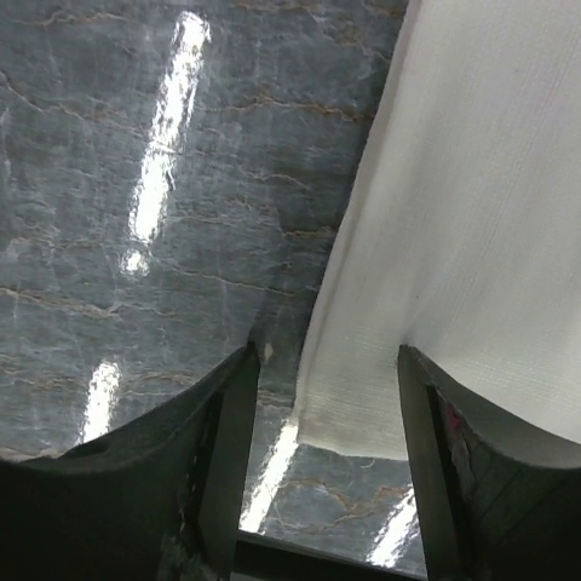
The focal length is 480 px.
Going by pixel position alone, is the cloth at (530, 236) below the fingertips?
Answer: No.
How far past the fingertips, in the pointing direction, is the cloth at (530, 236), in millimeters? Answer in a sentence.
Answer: Looking down the gripper's axis, the fingertips are behind the cloth at (530, 236) by 21 millimeters.
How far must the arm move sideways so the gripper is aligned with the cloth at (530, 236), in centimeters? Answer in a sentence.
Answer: The off-center distance of the cloth at (530, 236) from the gripper centerline is 6.0 centimeters to the right.
